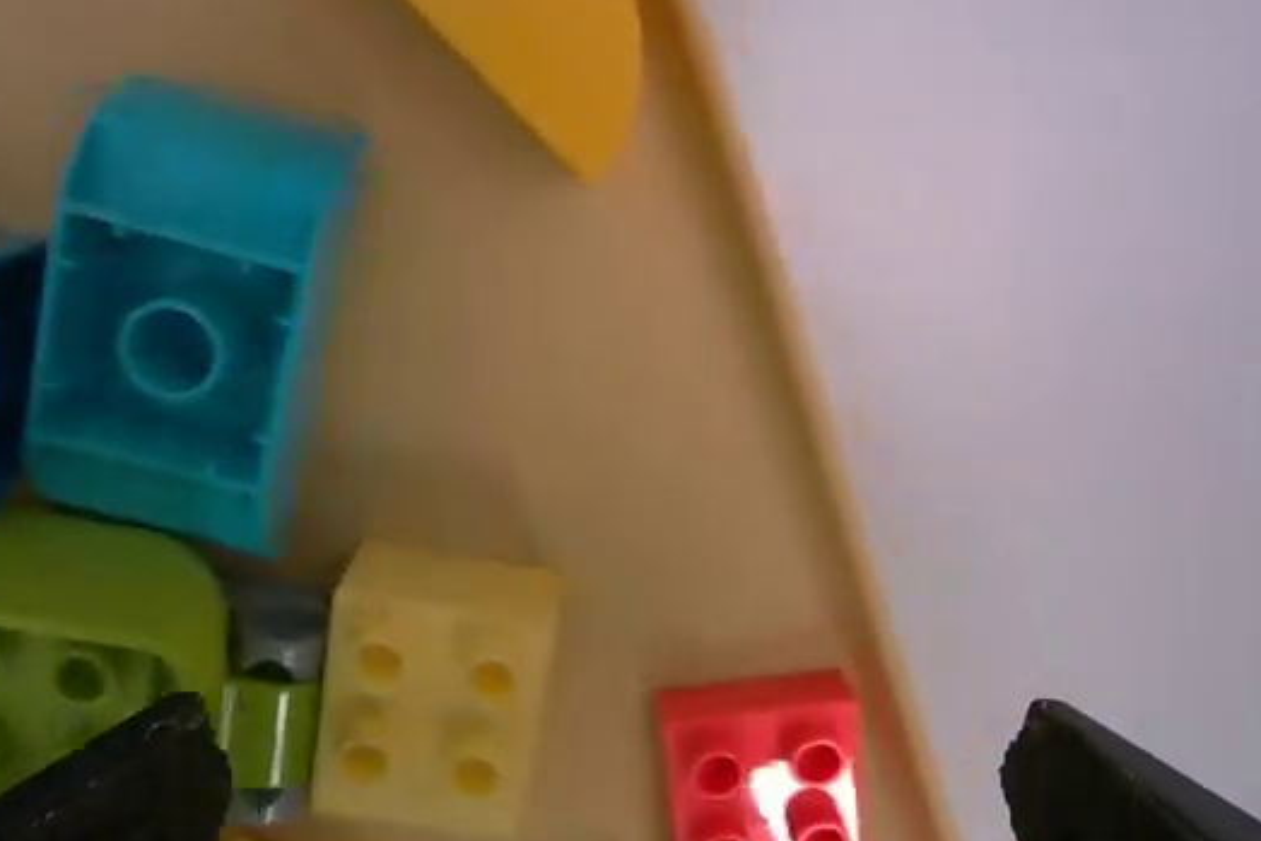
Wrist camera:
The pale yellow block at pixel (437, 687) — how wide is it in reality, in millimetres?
Looks like 32 mm.
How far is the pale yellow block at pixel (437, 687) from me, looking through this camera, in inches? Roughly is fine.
I'd say 5 in.
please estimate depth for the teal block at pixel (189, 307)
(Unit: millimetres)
Looks like 119 mm.
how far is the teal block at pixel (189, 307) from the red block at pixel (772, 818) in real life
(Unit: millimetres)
About 122 mm, straight-line.
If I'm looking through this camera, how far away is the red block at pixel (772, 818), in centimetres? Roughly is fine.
Maybe 16 cm.
